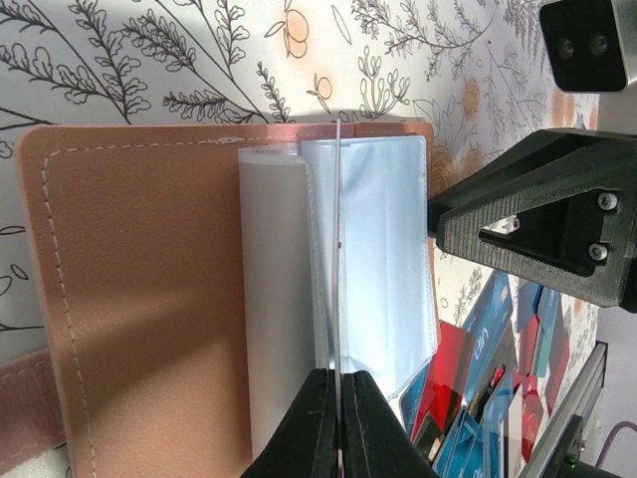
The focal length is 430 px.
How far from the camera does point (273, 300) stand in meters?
0.114

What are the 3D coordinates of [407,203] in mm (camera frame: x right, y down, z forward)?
(33, -13, 160)

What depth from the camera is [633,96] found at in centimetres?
18.2

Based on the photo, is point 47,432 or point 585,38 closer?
point 47,432

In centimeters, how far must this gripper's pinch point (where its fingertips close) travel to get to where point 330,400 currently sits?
1.7

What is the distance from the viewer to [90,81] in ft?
0.293

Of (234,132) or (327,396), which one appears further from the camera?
(234,132)

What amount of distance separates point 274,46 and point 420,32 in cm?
8.5

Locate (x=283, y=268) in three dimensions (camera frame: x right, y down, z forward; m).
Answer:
(-0.009, 0.008, 0.112)

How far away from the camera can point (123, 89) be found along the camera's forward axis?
94 millimetres

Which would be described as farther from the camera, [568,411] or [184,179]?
[568,411]

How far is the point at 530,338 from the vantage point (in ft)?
1.145

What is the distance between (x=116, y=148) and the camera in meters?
0.092

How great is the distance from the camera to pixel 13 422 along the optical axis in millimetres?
86

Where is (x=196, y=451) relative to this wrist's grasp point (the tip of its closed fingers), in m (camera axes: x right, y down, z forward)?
(-0.038, 0.022, 0.020)

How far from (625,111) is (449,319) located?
12.9 cm

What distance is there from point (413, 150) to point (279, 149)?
59 millimetres

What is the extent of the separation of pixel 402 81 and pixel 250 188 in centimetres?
9.4

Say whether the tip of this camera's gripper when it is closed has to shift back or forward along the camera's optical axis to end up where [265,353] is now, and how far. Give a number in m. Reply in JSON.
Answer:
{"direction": "forward", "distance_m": 0.023}

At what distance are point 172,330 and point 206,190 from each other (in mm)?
35

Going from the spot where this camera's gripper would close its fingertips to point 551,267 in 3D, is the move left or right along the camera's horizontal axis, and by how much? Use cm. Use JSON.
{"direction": "right", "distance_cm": 9.0}

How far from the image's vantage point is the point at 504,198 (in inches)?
6.46

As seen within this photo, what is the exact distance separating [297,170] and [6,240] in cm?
6.2

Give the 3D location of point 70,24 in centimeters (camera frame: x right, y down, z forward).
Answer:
(-4.9, -4.2, 8.5)

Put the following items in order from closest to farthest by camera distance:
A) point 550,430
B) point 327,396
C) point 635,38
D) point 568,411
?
point 327,396 < point 635,38 < point 550,430 < point 568,411

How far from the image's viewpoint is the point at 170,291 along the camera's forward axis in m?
0.105

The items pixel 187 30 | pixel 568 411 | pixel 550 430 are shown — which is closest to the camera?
pixel 187 30
